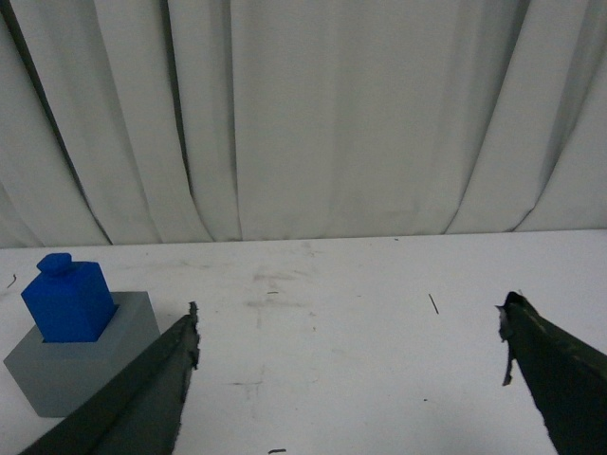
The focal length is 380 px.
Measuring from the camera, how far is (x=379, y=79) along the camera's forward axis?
0.467 meters

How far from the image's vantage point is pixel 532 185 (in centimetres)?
56.7

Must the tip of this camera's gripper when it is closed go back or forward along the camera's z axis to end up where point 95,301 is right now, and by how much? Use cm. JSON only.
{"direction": "forward", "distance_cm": 23.0}

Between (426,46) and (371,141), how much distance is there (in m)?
0.131

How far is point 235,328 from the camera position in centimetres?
45.5

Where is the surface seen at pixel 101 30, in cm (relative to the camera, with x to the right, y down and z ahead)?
(-22.2, -22.1, 41.0)

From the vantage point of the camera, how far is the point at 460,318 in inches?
18.27

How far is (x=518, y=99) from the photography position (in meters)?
0.478

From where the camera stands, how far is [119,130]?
19.46 inches

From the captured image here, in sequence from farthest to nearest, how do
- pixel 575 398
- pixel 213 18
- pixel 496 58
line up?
pixel 496 58 > pixel 213 18 > pixel 575 398

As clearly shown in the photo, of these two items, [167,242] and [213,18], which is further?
[167,242]

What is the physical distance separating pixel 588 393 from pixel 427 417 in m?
0.320

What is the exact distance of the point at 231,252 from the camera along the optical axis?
596mm

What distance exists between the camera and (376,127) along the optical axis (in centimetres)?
50.5

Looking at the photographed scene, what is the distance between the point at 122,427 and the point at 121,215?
570 mm

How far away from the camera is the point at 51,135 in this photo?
0.489m

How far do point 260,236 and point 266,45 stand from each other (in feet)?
0.949

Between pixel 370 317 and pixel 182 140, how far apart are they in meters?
0.337

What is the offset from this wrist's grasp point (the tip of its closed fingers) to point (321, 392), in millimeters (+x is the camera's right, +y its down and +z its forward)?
(10, 138, 275)

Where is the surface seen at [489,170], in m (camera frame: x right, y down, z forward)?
(0.267, -0.089, 0.540)

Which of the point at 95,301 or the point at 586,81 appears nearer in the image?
the point at 95,301

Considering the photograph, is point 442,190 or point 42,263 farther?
point 442,190

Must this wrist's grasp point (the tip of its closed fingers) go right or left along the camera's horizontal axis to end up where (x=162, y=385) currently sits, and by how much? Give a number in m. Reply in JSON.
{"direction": "left", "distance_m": 0.037}

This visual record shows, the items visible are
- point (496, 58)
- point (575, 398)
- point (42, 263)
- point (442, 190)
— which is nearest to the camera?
point (575, 398)

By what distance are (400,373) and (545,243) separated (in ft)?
1.258

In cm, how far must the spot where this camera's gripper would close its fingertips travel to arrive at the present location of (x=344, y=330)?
36.5

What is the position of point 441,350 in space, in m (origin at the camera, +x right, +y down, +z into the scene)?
(0.154, 0.132, 0.421)
